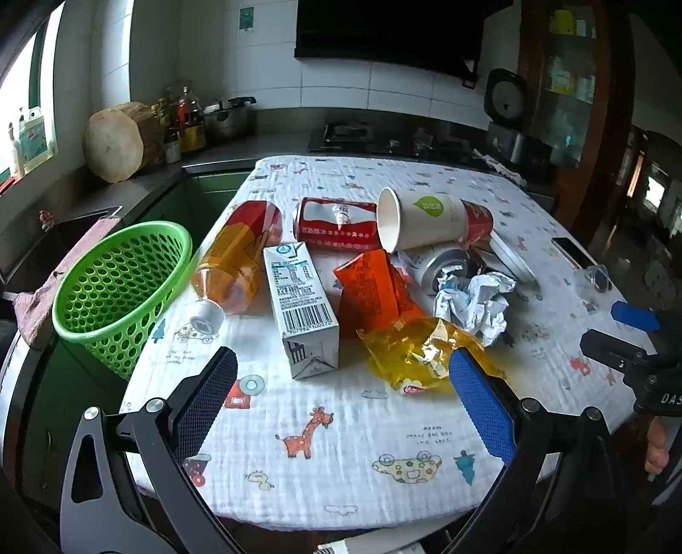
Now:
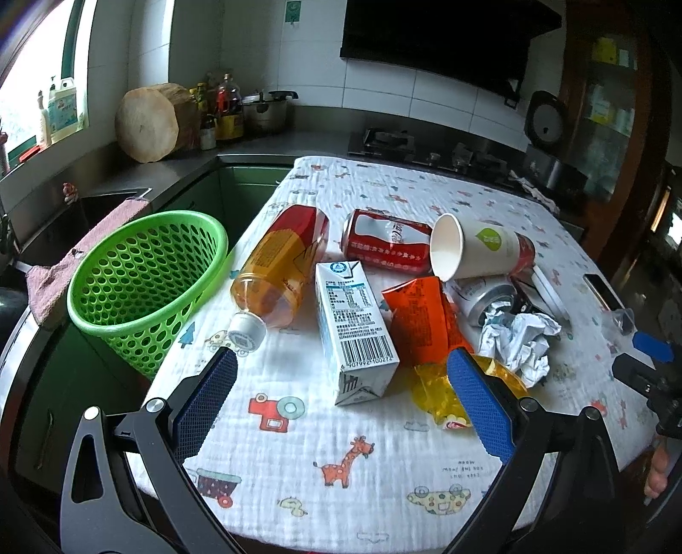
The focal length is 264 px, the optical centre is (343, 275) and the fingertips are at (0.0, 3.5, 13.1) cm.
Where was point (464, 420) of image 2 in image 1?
[420, 384]
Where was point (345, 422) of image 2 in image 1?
[303, 394]
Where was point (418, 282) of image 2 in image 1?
[365, 256]
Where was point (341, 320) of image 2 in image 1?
[284, 293]
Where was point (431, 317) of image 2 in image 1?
[379, 287]
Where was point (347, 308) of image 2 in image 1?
[290, 283]
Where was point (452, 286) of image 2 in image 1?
[404, 259]
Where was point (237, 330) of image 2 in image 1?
[196, 315]
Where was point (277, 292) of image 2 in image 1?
[229, 278]
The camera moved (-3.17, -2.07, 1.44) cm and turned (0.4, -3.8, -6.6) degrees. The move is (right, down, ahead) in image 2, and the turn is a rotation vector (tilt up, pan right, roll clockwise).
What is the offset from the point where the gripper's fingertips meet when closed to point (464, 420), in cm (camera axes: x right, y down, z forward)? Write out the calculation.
Same point in image 1: (420, 384)
Lens distortion: too large to triangulate
Estimated depth ≈ 16.2 cm
Right of the camera ≈ 9.1 cm
Down from the camera ≈ 10.9 cm
From the fingertips = (right, down, depth) - fingertips = (9.1, 10.9, 16.2) - (0.0, 3.5, 13.1) = (9.1, 7.4, 3.1) cm
Between the fingers? no
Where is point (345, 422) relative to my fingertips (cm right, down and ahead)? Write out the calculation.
Same point in image 1: (303, 394)
Lens distortion: too large to triangulate
Estimated depth ≈ 18.5 cm
Right of the camera ≈ 0.2 cm
Down from the camera ≈ 11.6 cm
From the fingertips = (right, down, depth) - fingertips = (0.2, 11.6, 18.5) - (0.0, 3.5, 13.1) = (0.2, 8.1, 5.4) cm
Between the fingers? no
